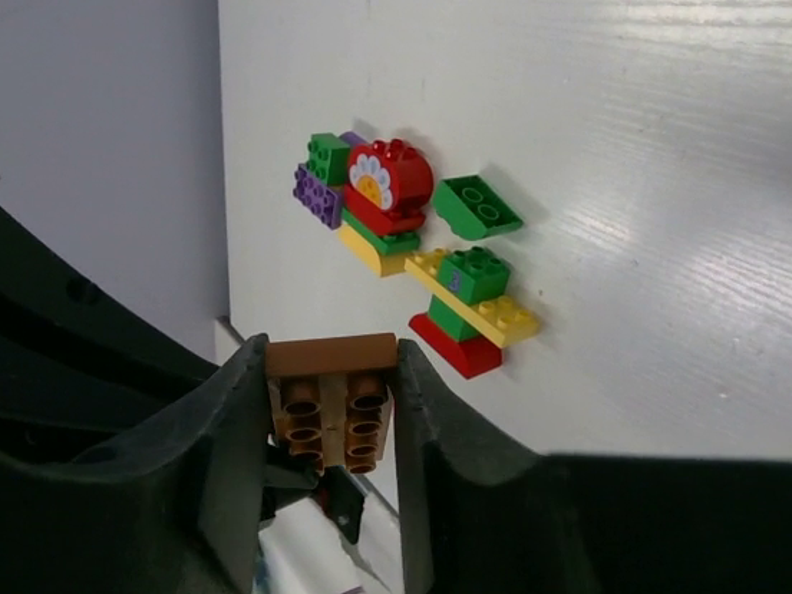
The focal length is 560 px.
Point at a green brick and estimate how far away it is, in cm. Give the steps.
Location: (469, 273)
Edge pixels: (450, 255), (500, 295)
Apparent size = √((500 - 450)² + (295 - 255)²) = 64 px
Real size ≈ 4.1 cm
Depth = focal length · real size / apparent size = 560 · 4.1 / 64 = 35.9 cm
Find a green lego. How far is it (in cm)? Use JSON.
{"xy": [474, 210], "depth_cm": 34.5}
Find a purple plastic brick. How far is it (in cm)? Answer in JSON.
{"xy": [320, 198], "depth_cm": 45.7}
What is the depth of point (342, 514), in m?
0.613
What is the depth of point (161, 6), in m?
0.650
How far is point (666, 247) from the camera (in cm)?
26.9
